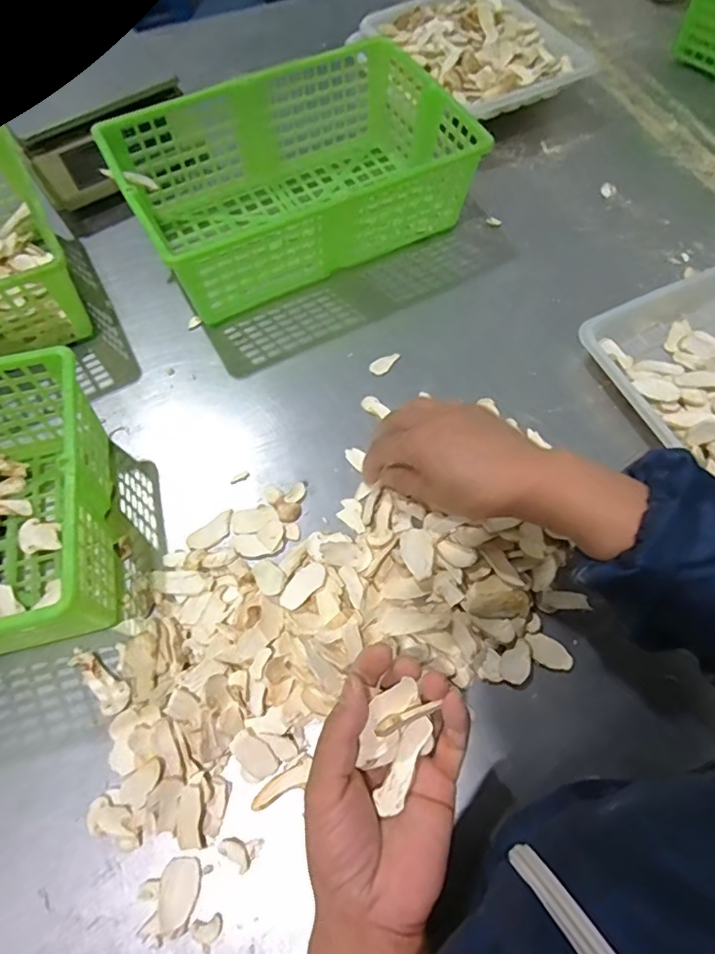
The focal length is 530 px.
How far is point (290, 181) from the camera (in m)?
0.515
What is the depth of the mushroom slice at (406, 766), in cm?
31.5
